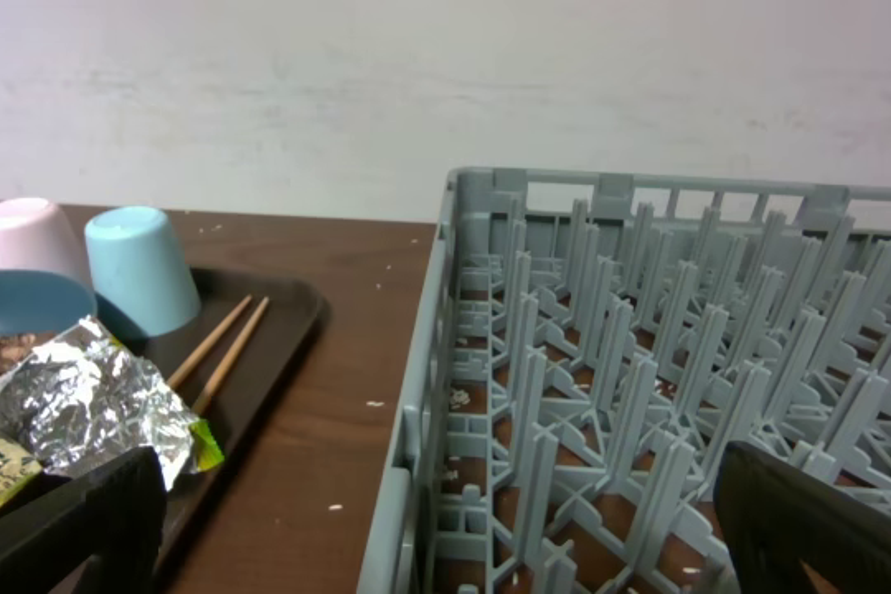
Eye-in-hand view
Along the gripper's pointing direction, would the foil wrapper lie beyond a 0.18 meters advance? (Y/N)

N

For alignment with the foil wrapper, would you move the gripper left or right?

left

